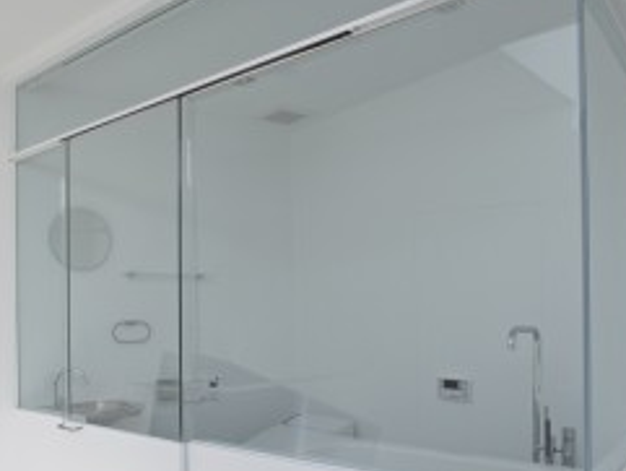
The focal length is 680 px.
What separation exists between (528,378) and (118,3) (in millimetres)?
2318

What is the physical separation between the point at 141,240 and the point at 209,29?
3.09ft

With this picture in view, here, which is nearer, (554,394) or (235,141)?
(554,394)

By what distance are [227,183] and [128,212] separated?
529 mm

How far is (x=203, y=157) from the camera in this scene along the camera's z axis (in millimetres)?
2912

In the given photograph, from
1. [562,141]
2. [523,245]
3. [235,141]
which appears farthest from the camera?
[235,141]

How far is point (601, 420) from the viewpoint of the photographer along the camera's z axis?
1.85m

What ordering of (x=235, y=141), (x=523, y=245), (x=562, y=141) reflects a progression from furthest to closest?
(x=235, y=141)
(x=523, y=245)
(x=562, y=141)

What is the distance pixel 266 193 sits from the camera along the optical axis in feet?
10.1

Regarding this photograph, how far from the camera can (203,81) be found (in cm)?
275

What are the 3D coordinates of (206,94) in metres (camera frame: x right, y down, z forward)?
(-0.43, -0.55, 2.80)

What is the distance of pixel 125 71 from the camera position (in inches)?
125

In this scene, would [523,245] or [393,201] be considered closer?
[523,245]

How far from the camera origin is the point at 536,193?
2388mm

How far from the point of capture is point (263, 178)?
3.07 meters

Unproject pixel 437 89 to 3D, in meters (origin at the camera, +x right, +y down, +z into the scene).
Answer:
(0.48, -0.55, 2.79)

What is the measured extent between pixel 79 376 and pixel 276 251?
4.02ft

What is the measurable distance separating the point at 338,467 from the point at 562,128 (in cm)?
123

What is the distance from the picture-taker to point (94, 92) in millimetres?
3339

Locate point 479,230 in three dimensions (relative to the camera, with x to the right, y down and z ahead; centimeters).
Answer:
(65, -1, 276)

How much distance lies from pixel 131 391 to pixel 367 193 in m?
1.41

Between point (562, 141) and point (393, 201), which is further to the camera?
point (393, 201)

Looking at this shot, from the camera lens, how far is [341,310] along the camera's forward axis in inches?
121
